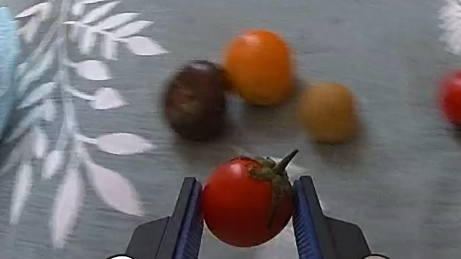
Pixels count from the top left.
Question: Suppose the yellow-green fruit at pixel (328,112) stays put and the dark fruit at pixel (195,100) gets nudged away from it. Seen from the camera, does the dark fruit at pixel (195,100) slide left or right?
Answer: left

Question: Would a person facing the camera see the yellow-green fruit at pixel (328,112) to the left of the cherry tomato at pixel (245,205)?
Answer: yes

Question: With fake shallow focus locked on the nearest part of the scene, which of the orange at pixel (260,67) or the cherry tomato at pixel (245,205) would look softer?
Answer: the orange

